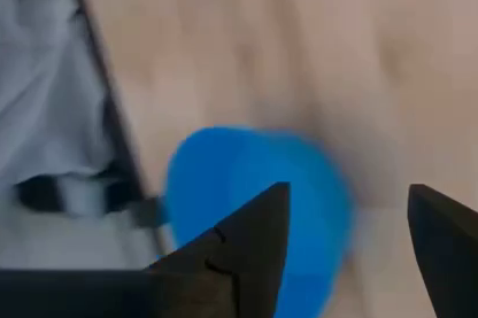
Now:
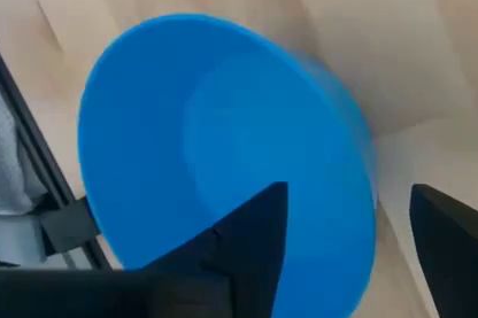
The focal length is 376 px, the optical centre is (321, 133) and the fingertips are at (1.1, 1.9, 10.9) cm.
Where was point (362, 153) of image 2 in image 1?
[344, 213]
